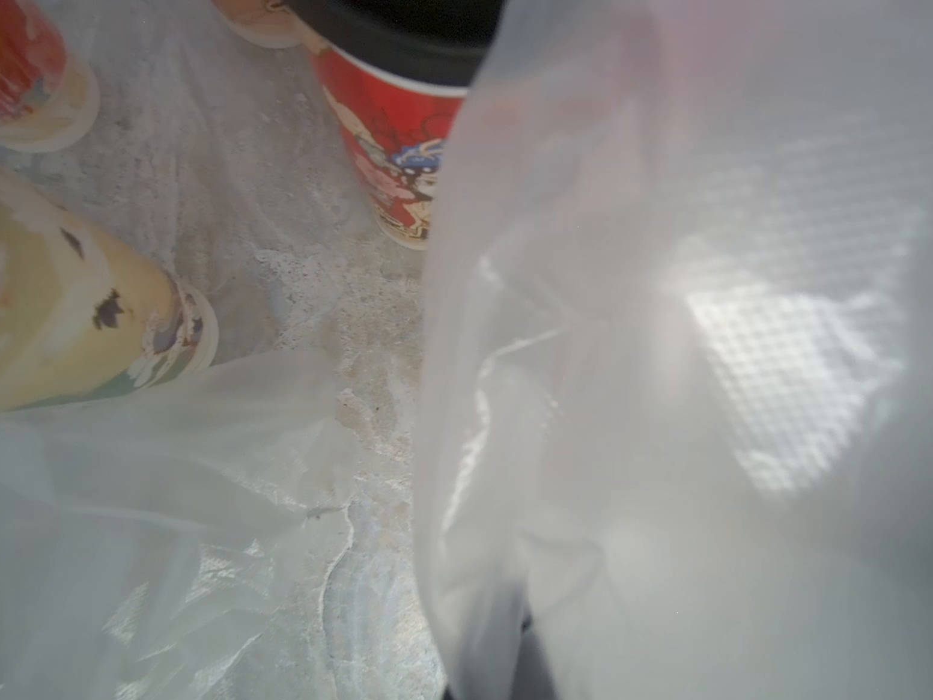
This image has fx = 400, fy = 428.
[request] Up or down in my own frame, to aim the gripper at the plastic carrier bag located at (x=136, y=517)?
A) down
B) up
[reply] A) down
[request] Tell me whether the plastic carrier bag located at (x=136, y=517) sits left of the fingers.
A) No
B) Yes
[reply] B) Yes
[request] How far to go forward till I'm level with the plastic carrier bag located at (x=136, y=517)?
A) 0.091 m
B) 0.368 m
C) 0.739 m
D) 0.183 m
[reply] A) 0.091 m
